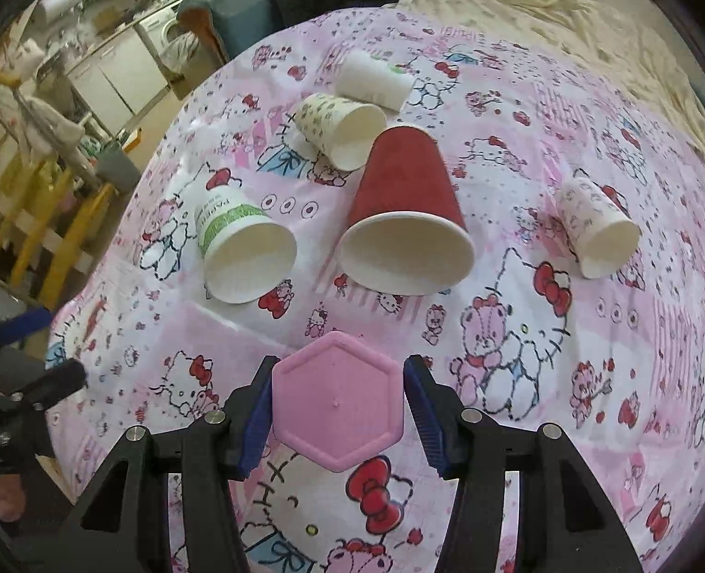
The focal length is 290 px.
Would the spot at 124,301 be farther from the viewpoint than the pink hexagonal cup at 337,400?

yes

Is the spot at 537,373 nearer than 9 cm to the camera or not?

no

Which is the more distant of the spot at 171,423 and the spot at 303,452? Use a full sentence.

When the spot at 171,423 and the spot at 303,452 are compared by camera distance, the farther is the spot at 171,423.

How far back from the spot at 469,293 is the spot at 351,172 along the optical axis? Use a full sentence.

The additional distance from the camera to the spot at 351,172, beyond the spot at 469,293, is 5.7 cm.

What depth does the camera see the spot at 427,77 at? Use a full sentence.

Measured from the camera, the spot at 427,77 is 31.6 cm away.

